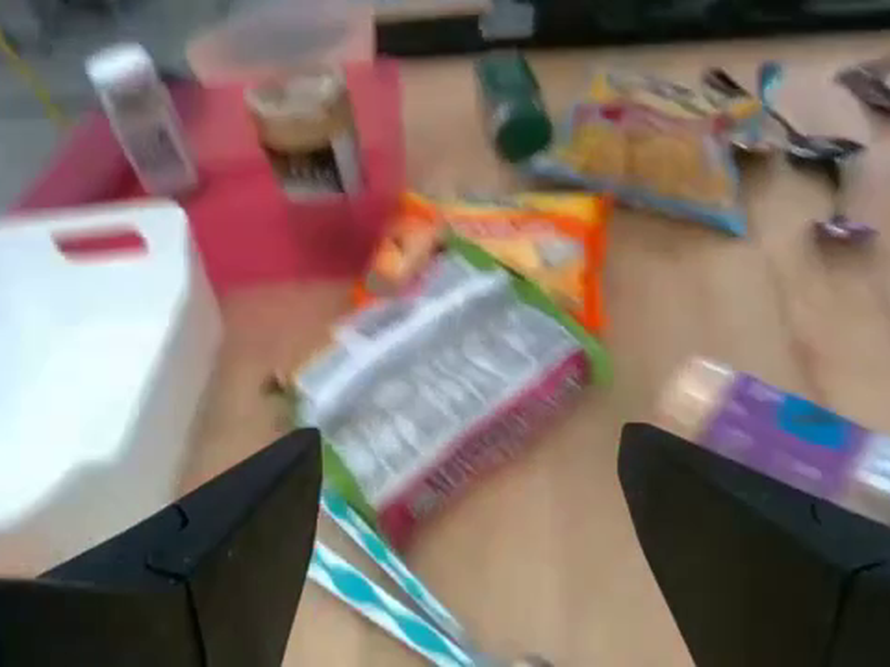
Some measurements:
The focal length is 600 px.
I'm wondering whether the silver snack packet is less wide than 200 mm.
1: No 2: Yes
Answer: 2
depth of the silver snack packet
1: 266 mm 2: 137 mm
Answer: 1
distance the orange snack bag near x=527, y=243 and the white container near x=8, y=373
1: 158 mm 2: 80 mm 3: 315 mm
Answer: 3
